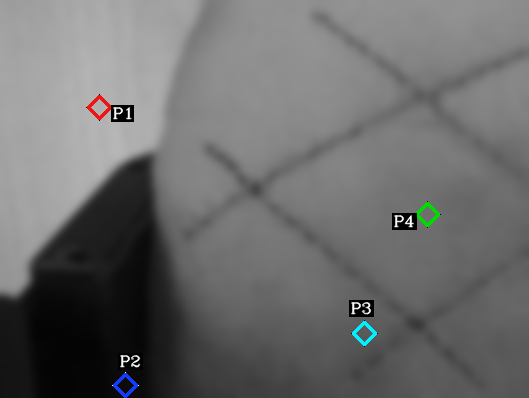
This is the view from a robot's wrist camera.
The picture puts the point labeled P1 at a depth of 14 centimeters.
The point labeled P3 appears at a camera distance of 7 centimeters.
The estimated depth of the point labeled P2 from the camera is 8 centimeters.
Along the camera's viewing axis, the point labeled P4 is 6 centimeters out.
